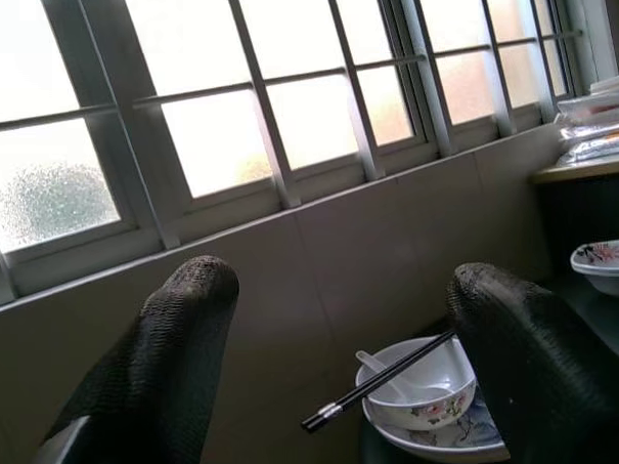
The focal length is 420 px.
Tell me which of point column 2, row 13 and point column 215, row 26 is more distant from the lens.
point column 215, row 26
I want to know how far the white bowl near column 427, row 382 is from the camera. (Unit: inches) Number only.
18.2
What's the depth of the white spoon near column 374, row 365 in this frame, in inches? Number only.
18.7
